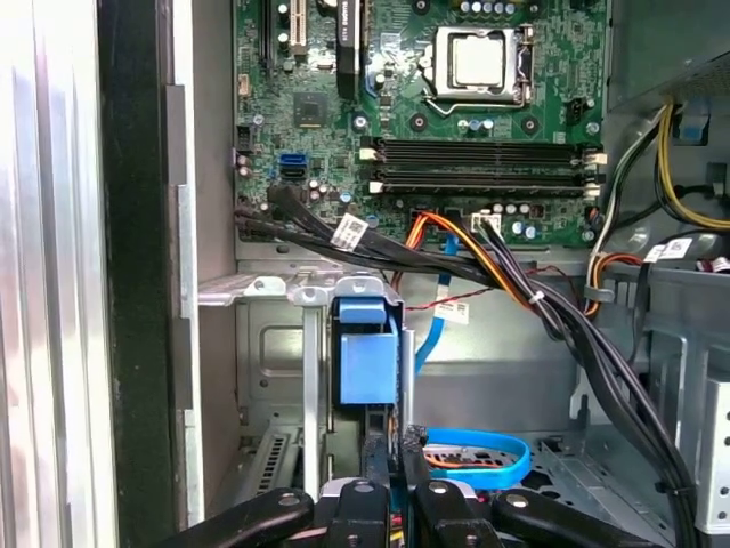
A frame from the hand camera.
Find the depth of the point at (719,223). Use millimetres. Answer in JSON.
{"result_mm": 267}
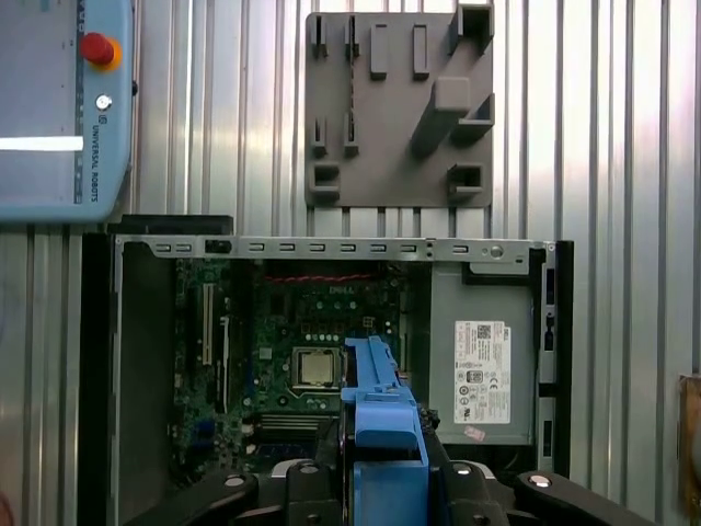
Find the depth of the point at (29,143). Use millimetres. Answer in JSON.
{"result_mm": 455}
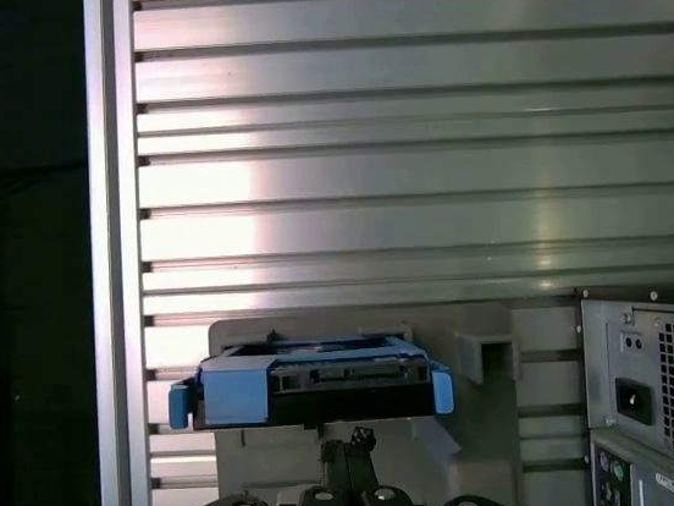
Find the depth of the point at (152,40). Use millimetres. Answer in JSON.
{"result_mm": 364}
